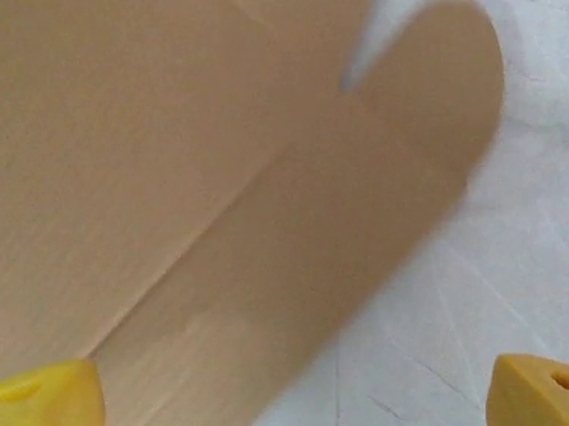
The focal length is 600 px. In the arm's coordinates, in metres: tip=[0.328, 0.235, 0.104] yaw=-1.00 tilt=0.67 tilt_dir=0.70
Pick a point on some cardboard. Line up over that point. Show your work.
Cardboard: pixel (87, 143)
Where the gripper would land: (323, 341)
Offset right in the picture: about -0.078 m
Offset up in the picture: about 0.064 m
Picture right, in the arm's axes = (cos(yaw), sin(yaw)) = (cos(-1.00), sin(-1.00)) = (0.540, -0.841)
Picture up, in the arm's axes = (-sin(yaw), cos(yaw)) = (0.841, 0.540)
Move = offset right * picture right + offset up * picture up = -0.078 * (0.540, -0.841) + 0.064 * (0.841, 0.540) = (0.012, 0.100) m
Target = tip + move = (0.328, 0.235) + (0.012, 0.100) = (0.340, 0.335) m
Distance to move = sqrt(0.012^2 + 0.100^2) = 0.101 m
Lined up already (within 0.02 m)? 0.101 >= 0.02, so no
